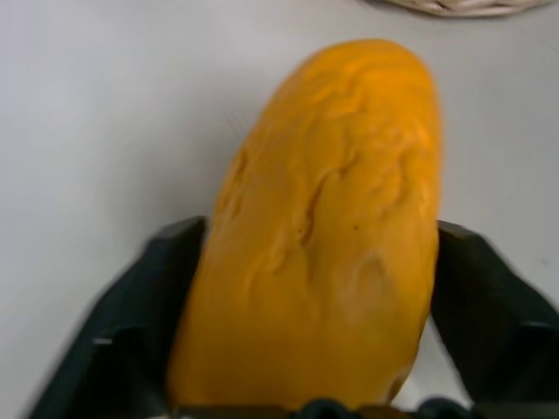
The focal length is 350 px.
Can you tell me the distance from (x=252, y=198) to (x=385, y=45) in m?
0.050

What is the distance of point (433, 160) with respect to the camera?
0.072m

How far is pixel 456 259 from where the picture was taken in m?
0.072

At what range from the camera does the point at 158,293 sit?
0.215 ft

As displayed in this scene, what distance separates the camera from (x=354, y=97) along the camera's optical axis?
0.234 feet

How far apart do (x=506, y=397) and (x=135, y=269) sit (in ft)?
0.250

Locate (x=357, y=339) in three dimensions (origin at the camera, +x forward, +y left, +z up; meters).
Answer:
(0.060, -0.014, -0.022)

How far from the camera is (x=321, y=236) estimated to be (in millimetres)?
61

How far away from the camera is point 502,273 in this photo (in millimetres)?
66

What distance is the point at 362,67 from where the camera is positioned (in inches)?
2.97

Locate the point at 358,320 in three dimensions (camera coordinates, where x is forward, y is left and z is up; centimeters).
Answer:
(6.0, -1.4, -1.9)

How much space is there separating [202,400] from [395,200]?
51 millimetres

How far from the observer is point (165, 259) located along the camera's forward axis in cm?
7.2

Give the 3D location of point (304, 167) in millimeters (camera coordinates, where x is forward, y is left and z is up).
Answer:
(65, -5, 8)

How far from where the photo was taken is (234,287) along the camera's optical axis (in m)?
0.063

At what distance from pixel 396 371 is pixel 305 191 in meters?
0.038

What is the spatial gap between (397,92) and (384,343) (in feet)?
0.169
